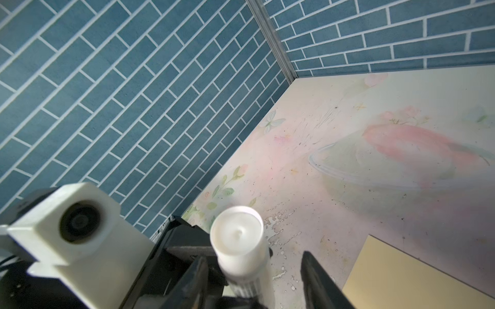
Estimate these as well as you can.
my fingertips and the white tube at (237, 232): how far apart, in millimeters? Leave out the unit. 28
